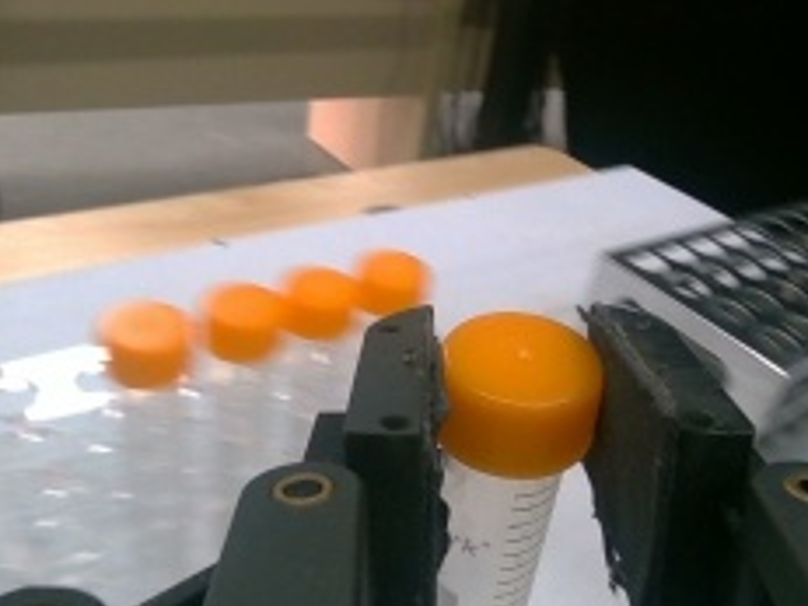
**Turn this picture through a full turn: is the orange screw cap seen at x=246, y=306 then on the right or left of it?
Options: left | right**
left

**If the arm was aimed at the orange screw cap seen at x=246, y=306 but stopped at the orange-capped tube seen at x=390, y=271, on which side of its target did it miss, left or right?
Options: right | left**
right

